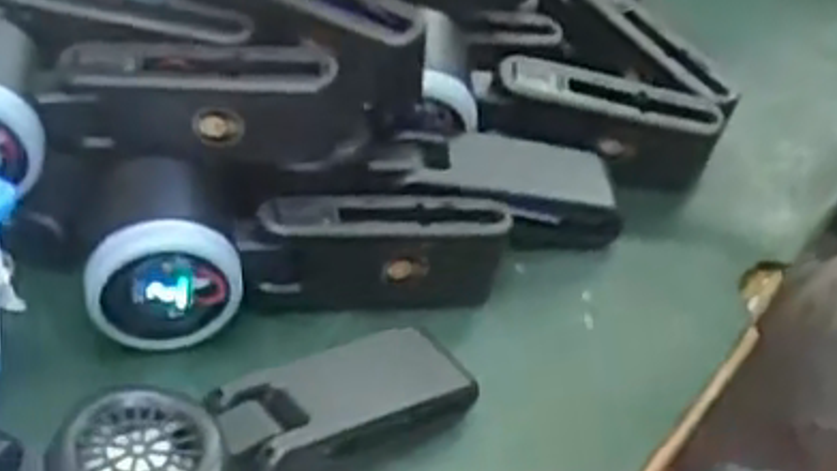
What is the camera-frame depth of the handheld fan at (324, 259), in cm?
49.8
